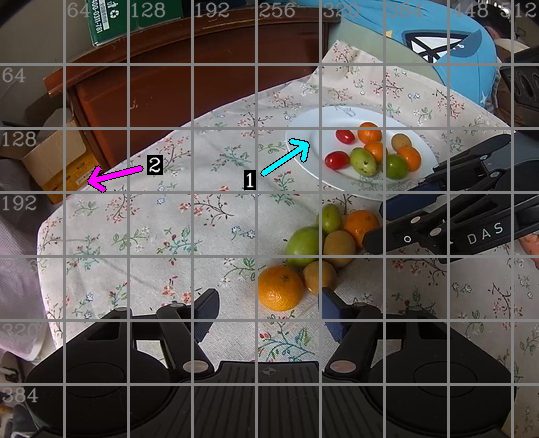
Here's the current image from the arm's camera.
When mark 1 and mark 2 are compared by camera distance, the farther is mark 2.
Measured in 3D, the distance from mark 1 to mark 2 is 0.418 meters.
